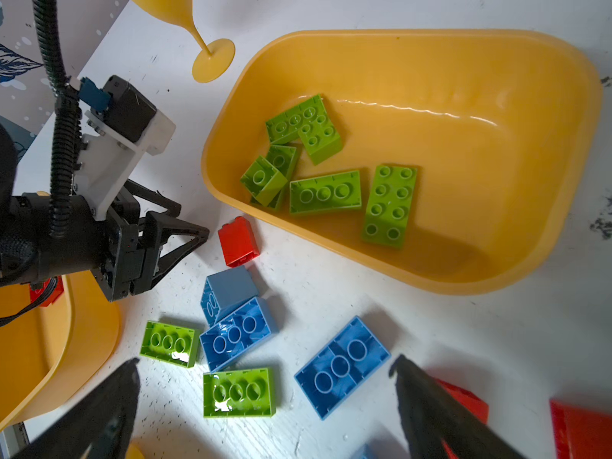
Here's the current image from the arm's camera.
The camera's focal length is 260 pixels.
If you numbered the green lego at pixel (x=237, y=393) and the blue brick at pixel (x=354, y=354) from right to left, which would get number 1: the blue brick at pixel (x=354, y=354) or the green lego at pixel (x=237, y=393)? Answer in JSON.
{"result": "the blue brick"}

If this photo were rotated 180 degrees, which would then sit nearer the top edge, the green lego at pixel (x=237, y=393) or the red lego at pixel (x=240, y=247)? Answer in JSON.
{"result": "the green lego"}

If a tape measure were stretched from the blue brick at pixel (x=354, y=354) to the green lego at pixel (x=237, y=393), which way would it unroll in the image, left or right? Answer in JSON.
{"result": "left"}

